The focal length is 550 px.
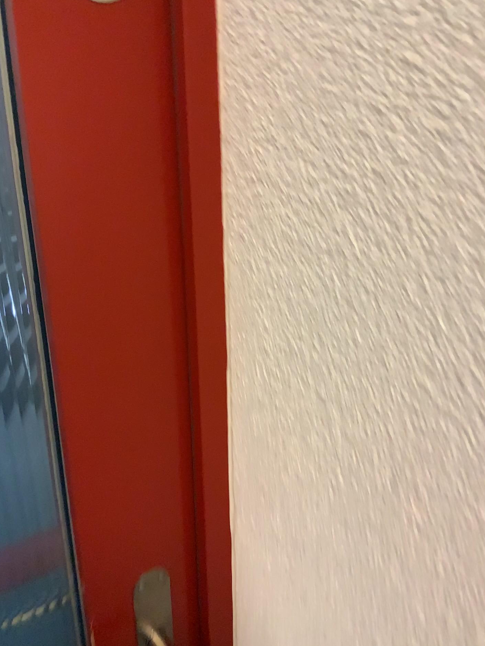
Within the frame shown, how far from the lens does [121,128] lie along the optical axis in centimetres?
42

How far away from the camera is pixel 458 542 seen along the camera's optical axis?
0.31m

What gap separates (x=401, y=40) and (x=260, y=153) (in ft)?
0.46

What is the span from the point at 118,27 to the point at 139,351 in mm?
246

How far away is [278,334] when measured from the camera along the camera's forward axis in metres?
0.42

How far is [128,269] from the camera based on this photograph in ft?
1.45

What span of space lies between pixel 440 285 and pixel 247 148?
0.19 meters

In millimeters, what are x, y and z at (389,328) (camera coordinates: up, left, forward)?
(-3, -86, 324)

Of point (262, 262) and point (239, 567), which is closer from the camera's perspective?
point (262, 262)

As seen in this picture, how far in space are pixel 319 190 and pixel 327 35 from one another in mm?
89

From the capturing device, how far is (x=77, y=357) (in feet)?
1.42

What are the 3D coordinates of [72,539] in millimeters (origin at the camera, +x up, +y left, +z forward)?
(-189, 148, 482)

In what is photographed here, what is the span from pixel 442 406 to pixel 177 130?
28cm

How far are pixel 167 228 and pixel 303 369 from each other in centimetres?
16

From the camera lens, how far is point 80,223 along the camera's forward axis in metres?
0.41

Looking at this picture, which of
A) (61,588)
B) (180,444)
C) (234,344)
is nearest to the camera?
(234,344)

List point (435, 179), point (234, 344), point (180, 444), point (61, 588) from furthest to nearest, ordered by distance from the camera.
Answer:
point (61, 588), point (180, 444), point (234, 344), point (435, 179)

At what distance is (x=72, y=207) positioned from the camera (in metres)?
0.41

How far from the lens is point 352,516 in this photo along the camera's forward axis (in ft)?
1.26

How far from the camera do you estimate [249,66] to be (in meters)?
0.39

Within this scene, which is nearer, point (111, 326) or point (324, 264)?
point (324, 264)

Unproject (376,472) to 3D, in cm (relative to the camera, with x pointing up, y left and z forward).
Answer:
(-10, -9, 35)

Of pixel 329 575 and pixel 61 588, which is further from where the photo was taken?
pixel 61 588
